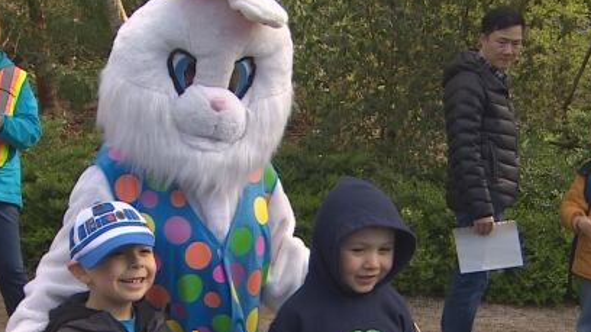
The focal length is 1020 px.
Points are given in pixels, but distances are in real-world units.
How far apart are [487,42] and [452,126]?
459mm

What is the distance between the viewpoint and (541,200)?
7368 millimetres

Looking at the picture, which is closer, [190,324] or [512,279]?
[190,324]

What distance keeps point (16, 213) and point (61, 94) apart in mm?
5164

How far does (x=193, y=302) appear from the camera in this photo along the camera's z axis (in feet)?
9.02

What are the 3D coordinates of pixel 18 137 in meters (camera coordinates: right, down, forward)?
(-1.26, -0.13, 4.55)

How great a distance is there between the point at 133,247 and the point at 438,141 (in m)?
5.58

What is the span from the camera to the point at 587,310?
5.05 m

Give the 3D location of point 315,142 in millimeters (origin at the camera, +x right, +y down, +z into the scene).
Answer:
(146, -177, 7888)

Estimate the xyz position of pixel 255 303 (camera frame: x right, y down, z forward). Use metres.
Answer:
(-0.11, 0.39, 2.89)

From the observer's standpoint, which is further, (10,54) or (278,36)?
(10,54)

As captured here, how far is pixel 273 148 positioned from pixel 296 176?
469 centimetres

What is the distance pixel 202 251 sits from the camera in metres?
2.75

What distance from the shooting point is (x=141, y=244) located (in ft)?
7.94

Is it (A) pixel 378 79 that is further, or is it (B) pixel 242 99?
(A) pixel 378 79

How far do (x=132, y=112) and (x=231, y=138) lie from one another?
0.91ft

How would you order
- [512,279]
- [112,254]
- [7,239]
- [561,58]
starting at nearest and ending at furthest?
[112,254]
[7,239]
[512,279]
[561,58]

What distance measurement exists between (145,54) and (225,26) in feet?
0.76

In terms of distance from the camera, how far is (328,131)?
7.83 metres

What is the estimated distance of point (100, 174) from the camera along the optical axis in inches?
111

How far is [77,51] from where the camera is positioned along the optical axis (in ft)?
32.1

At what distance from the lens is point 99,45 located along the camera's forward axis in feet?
31.4

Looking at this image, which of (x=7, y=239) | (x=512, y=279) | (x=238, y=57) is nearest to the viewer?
(x=238, y=57)
